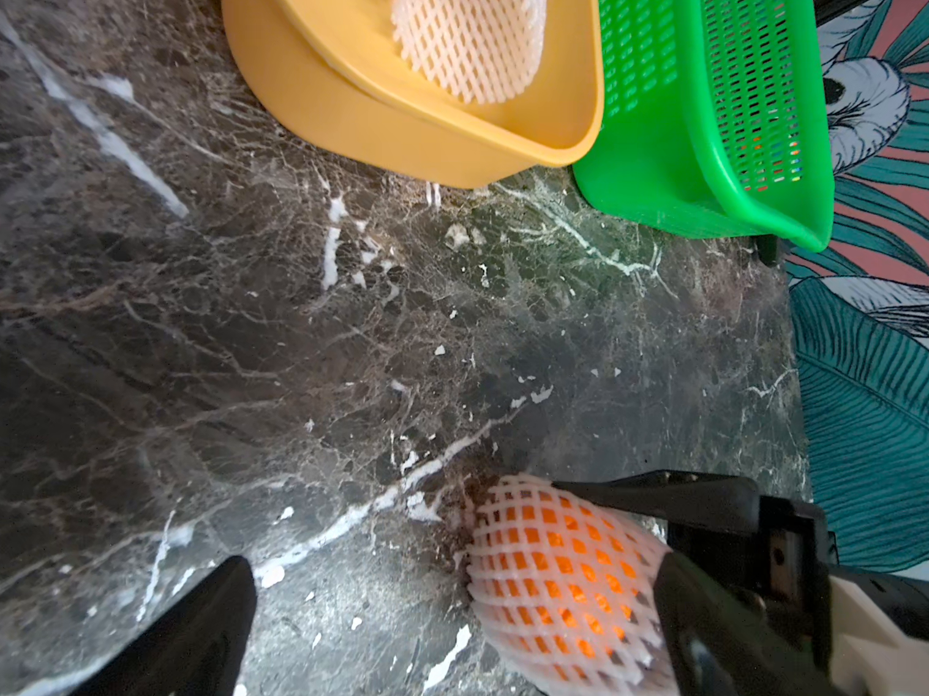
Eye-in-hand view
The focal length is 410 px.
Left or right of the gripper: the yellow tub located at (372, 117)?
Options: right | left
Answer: left
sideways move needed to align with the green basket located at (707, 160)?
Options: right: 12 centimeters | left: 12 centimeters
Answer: right: 12 centimeters
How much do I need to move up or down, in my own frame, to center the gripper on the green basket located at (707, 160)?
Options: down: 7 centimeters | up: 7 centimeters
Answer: up: 7 centimeters
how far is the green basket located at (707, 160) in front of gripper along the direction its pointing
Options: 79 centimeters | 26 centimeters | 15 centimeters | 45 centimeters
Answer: 15 centimeters
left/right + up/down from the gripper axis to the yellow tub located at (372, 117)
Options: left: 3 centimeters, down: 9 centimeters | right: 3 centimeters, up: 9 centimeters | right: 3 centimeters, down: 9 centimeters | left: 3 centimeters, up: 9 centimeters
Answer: left: 3 centimeters, up: 9 centimeters
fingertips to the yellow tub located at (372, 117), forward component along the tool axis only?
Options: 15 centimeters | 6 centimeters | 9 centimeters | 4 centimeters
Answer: 9 centimeters
